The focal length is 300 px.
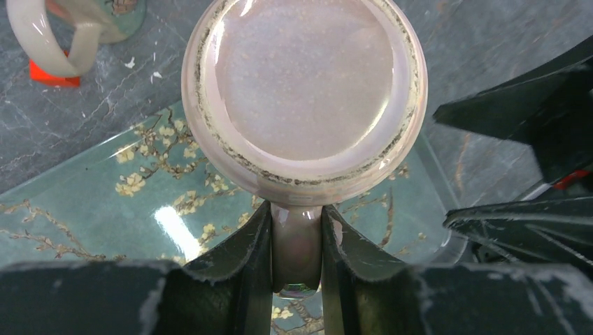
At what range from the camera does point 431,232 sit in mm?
361

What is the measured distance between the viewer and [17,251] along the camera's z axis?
26.3 centimetres

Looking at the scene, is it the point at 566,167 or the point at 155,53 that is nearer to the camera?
the point at 566,167

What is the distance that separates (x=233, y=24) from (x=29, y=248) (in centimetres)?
29.7

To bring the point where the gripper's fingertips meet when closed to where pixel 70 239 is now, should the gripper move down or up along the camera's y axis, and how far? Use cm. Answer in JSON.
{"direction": "down", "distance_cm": 4.6}

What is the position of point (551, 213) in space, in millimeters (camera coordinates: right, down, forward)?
(114, 21, 137)

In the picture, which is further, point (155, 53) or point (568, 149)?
point (155, 53)

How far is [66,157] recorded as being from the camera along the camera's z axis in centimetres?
27.4

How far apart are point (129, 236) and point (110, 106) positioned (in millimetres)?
123

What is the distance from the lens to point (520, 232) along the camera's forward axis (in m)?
0.15

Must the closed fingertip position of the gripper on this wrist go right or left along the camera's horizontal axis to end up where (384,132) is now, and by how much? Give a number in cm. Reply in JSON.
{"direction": "right", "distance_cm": 3.0}

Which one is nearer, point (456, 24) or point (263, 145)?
point (263, 145)

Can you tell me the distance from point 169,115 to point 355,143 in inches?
9.24

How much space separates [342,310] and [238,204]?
0.25 m

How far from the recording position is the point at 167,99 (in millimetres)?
292

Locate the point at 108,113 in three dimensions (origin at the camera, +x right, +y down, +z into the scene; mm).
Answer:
(-181, -52, 281)

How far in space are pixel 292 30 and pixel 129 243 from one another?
26.7cm

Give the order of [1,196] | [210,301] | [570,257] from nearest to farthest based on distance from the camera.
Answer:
[210,301]
[570,257]
[1,196]

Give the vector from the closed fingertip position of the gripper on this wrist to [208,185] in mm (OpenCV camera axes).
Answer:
(-90, -2, 148)

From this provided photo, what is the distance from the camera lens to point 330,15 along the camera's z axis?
0.10 metres

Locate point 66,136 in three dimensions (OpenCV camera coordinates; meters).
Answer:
(-0.215, -0.029, 0.273)

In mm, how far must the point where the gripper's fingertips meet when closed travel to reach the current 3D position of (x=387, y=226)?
226

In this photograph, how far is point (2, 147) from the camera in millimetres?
262

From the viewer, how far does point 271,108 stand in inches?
4.02

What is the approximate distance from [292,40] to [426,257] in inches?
13.16

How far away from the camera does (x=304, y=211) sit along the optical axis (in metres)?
0.12

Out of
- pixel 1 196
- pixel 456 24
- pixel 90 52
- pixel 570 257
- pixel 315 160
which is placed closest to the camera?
pixel 315 160
